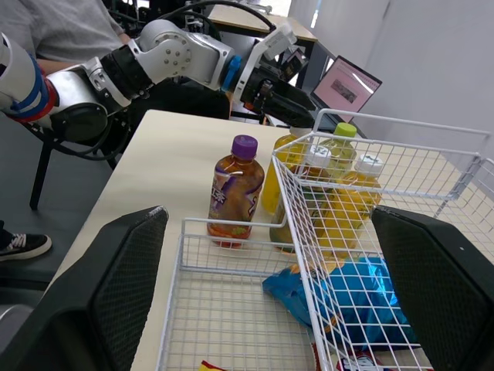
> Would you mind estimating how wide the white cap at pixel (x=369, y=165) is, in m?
Roughly 0.032 metres
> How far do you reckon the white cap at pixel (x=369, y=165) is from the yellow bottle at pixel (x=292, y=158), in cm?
Roughly 9.2 centimetres
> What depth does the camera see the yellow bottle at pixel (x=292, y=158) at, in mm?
Roughly 355 millimetres
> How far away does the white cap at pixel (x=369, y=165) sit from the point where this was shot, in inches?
Roughly 14.0 inches
